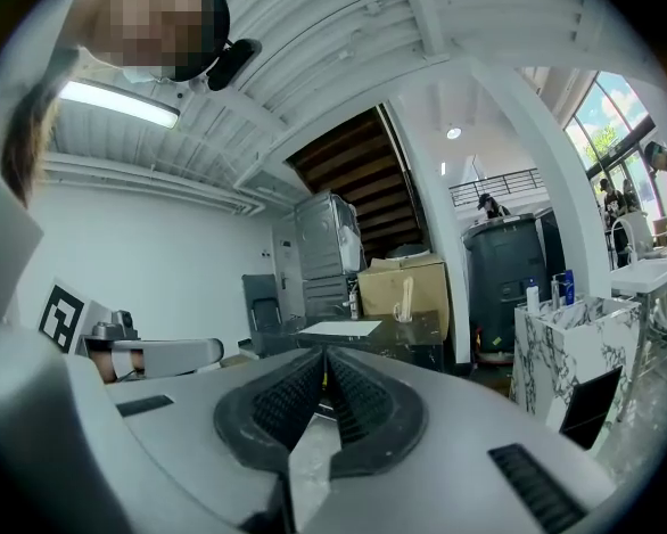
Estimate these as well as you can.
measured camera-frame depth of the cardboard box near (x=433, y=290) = 0.9 metres
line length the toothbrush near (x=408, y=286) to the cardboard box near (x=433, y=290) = 0.2 metres
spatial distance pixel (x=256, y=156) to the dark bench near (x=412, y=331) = 2.5 metres
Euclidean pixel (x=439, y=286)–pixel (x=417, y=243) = 2.1 metres
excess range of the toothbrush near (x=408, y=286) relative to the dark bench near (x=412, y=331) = 0.2 metres
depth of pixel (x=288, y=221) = 3.6 metres
